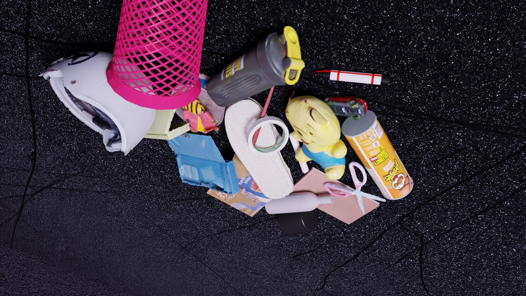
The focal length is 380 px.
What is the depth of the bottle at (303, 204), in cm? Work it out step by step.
Opposite edges: (264, 205), (333, 199)
True size across the line of sight ~ 18.9 cm
Size in the image = sqrt((333 - 264)**2 + (205 - 199)**2) = 69 px
Distance from the camera = focal length * true size / size in the image = 380 * 18.9 / 69 = 104.1 cm
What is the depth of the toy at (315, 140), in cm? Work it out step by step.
Opposite edges: (308, 95), (328, 178)
True size across the line of sight ~ 18.1 cm
Size in the image = sqrt((328 - 308)**2 + (178 - 95)**2) = 85 px
Distance from the camera = focal length * true size / size in the image = 380 * 18.1 / 85 = 80.9 cm
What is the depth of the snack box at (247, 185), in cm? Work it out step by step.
Opposite edges: (235, 153), (251, 216)
True size across the line of sight ~ 17.8 cm
Size in the image = sqrt((251 - 235)**2 + (216 - 153)**2) = 65 px
Distance from the camera = focal length * true size / size in the image = 380 * 17.8 / 65 = 104.1 cm
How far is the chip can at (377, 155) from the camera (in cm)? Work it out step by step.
Opposite edges: (350, 117), (397, 199)
True size across the line of sight ~ 20.8 cm
Size in the image = sqrt((397 - 350)**2 + (199 - 117)**2) = 95 px
Distance from the camera = focal length * true size / size in the image = 380 * 20.8 / 95 = 83.2 cm
